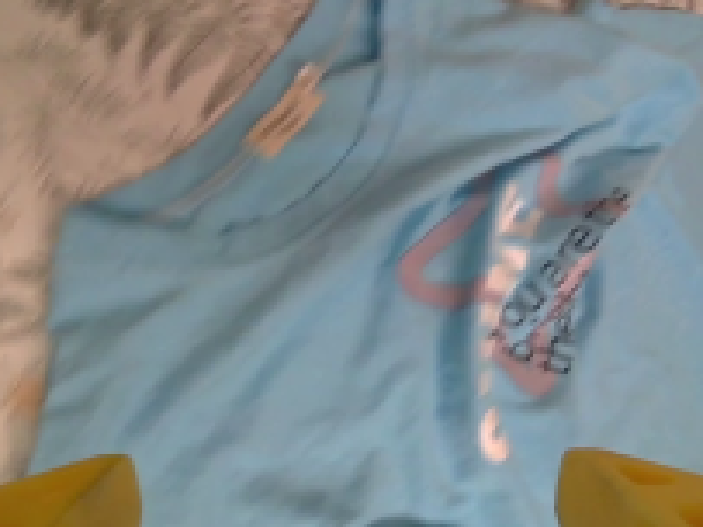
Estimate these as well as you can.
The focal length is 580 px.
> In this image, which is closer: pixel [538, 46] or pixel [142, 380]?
pixel [142, 380]
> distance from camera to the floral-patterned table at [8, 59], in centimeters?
22.2 centimeters
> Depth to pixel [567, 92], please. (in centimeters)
30.5 centimeters
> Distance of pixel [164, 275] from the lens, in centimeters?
23.9 centimeters
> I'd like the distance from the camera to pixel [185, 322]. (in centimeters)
24.0 centimeters
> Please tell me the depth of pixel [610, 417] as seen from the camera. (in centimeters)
33.4 centimeters
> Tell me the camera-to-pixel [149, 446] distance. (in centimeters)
22.9 centimeters
